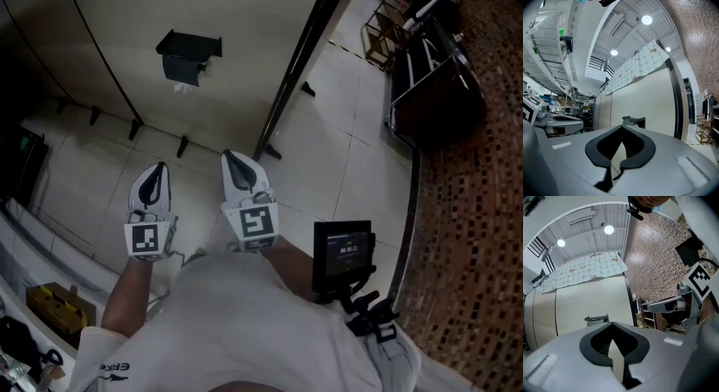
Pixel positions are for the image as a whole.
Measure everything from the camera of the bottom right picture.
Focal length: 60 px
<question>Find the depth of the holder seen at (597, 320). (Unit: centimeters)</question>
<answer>37.5</answer>
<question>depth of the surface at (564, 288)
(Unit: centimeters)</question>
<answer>49.1</answer>
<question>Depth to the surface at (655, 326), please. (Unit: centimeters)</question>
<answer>158.8</answer>
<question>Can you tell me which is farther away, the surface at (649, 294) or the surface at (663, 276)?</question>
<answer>surface at (649, 294)</answer>
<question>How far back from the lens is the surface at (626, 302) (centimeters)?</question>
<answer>53.8</answer>
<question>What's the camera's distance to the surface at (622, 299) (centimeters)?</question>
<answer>53.9</answer>
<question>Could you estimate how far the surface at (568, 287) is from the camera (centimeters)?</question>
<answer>50.0</answer>
